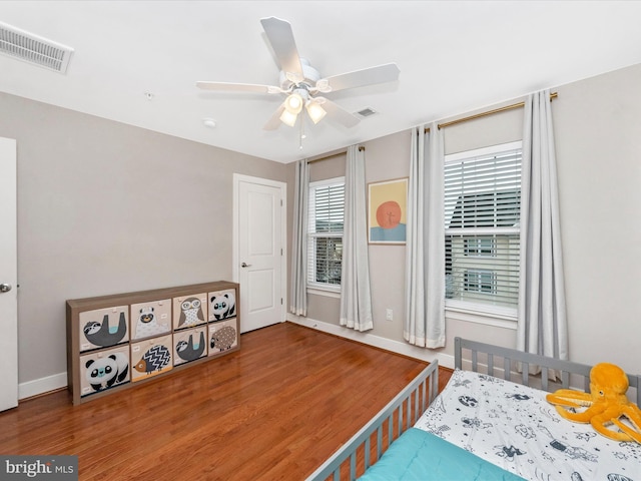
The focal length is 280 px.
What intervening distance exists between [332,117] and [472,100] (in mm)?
1325

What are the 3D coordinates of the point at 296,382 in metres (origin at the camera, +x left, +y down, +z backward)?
(0.22, 1.32, -2.57)

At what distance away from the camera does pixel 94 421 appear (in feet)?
6.57

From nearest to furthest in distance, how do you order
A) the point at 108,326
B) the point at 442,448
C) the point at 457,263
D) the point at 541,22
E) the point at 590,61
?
the point at 442,448
the point at 541,22
the point at 590,61
the point at 108,326
the point at 457,263

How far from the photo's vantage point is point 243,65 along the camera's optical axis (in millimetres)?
1905

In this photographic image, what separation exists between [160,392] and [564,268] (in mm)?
3499

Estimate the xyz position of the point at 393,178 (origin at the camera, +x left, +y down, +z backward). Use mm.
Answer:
(-842, -714, -3211)

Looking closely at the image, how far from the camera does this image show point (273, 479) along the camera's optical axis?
153 centimetres

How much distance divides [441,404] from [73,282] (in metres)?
3.15

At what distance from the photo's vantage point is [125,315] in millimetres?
2465

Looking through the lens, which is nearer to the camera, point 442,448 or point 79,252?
point 442,448

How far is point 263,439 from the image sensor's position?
72.4 inches

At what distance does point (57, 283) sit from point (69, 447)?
1.39 metres

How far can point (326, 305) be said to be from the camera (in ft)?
12.9

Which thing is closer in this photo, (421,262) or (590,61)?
(590,61)

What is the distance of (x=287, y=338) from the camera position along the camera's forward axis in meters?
3.70

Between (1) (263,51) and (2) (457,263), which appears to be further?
(2) (457,263)

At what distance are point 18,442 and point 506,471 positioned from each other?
2793mm

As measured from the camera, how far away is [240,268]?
3.84m

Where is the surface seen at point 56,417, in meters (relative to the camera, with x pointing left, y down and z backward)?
(1.94, 1.30, -2.04)

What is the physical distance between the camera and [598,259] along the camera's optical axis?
206 cm

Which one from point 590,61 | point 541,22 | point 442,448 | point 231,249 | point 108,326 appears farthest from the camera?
point 231,249

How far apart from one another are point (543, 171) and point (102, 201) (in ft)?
12.9
